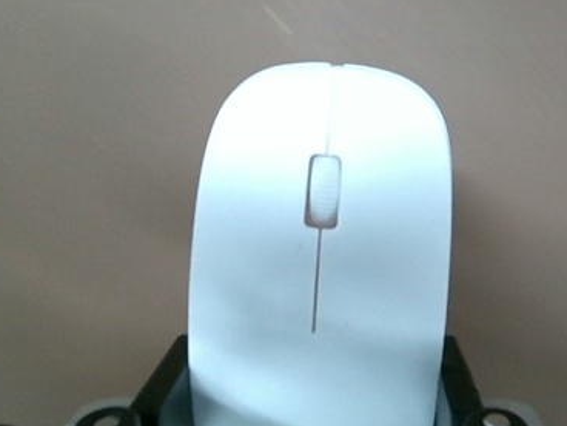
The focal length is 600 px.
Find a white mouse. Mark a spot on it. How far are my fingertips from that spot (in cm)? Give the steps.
Where the fingertips would meet: pixel (315, 365), depth ≈ 16.4 cm
White mouse: pixel (322, 244), depth ≈ 13.2 cm
Ahead = object depth - fingertip depth = 13.2 - 16.4 = -3.2 cm
Right of the fingertips ≈ 0.4 cm
Down from the fingertips ≈ -3.9 cm
Straight-line distance = √(ahead² + right² + down²) = √((-3.2)² + 0.4² + (-3.9)²) = 5.1 cm
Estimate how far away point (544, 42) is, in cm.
24.9
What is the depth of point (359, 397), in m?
0.136
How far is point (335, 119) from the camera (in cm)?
13.4
